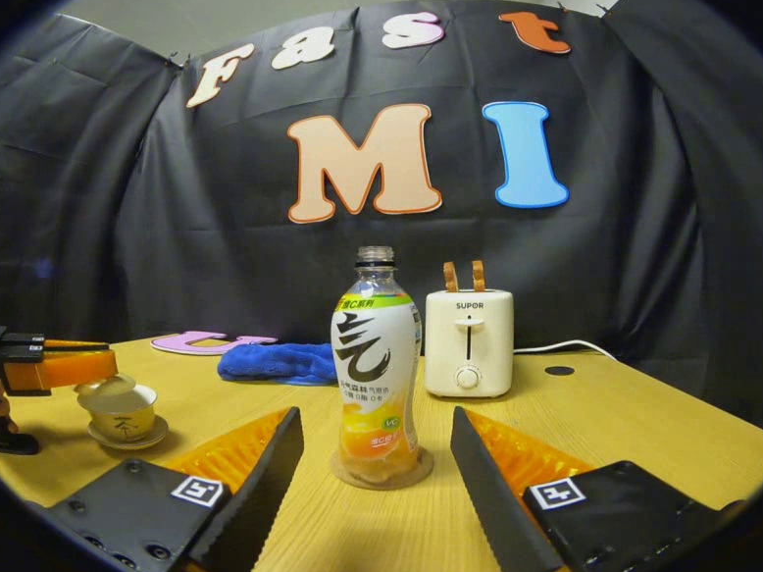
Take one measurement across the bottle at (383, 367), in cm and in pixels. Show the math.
True size ≈ 6.0 cm
Endpoints: (336, 368), (417, 367)
Apparent size = √((417 − 336)² + (368 − 367)²) = 81 px
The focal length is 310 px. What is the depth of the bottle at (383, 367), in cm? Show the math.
Distance from the camera = focal length × true size / apparent size = 310 × 6.0 / 81 = 23.0 cm
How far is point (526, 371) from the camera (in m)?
0.549
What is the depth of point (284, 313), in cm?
81.1
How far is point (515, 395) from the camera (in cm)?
42.9
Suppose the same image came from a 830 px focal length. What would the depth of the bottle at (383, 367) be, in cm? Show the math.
Distance from the camera = focal length × true size / apparent size = 830 × 6.0 / 81 = 61.5 cm
